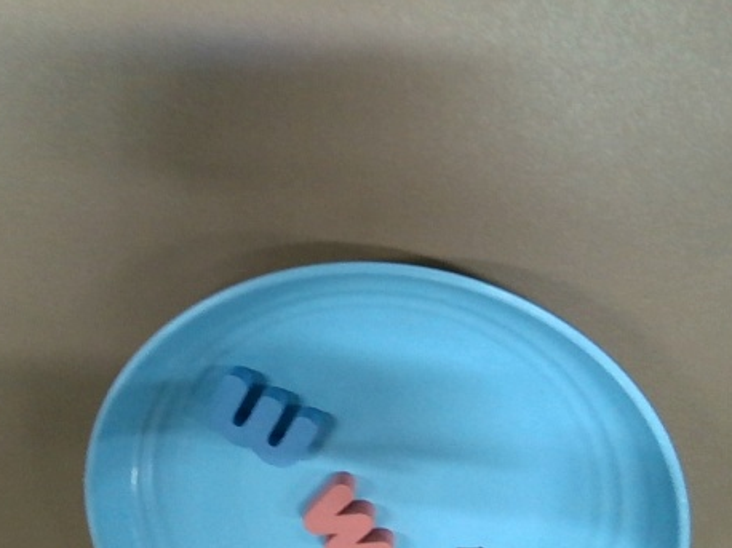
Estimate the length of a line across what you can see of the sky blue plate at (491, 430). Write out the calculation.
True size ≈ 19.1 cm
Edge pixels: (85, 488), (683, 488)
Apparent size = 683 - 85 = 598 px
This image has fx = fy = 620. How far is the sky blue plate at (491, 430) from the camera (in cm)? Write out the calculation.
Depth = focal length · true size / apparent size = 620 · 19.1 / 598 = 19.8 cm
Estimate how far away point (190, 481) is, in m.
0.23
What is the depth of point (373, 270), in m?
0.17
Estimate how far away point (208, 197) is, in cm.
19.4
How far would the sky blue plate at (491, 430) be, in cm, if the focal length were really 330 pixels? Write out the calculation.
Depth = focal length · true size / apparent size = 330 · 19.1 / 598 = 10.5 cm
